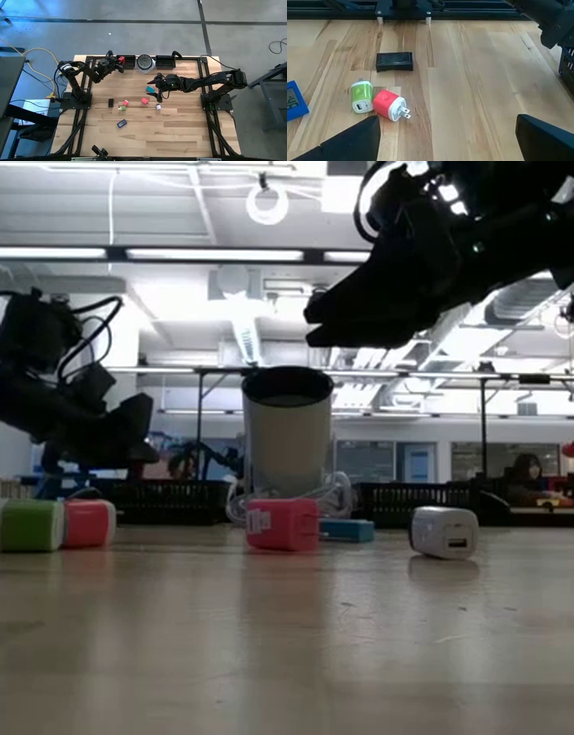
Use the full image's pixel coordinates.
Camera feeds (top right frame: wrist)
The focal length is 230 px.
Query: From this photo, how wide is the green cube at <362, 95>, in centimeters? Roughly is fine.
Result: Looks like 3 cm.
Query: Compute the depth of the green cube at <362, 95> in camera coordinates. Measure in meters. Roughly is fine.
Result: 0.31 m from the camera.
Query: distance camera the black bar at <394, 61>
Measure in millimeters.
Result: 389 mm or so.
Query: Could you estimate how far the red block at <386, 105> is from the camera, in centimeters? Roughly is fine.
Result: Around 30 cm.
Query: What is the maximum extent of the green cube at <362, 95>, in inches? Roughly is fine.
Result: 2 in end to end.
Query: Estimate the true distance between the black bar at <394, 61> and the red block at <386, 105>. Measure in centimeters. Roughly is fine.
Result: Looks like 11 cm.
